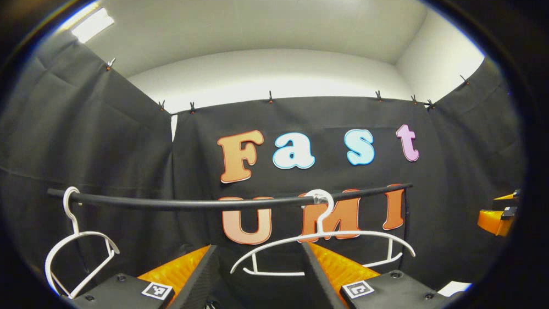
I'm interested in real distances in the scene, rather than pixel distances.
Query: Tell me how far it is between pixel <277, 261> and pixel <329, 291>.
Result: 100.7 cm
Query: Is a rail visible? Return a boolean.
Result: True
